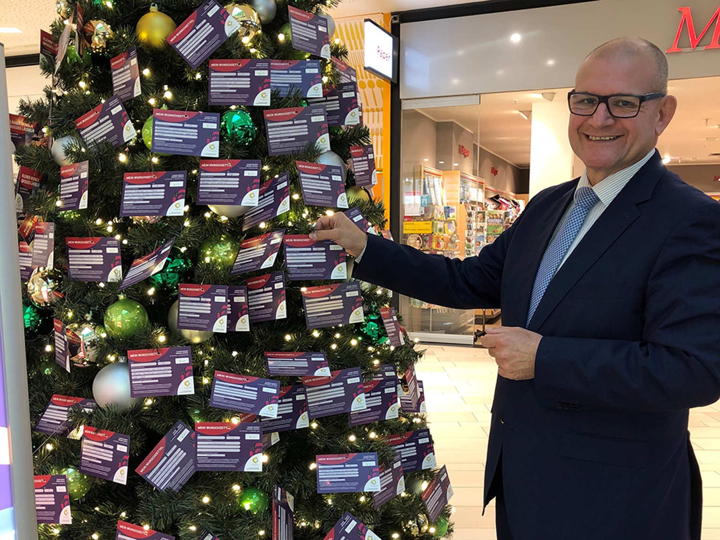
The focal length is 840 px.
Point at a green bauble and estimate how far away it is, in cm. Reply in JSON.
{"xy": [172, 273], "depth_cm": 167.0}
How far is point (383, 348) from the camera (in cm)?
190.0
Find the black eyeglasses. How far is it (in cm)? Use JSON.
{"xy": [610, 102], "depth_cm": 147.6}
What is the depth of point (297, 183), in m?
1.737
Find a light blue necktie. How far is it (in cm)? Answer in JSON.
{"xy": [561, 245], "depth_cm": 158.3}
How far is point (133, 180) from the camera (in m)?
1.627
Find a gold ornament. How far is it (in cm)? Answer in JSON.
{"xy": [155, 29], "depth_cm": 167.2}
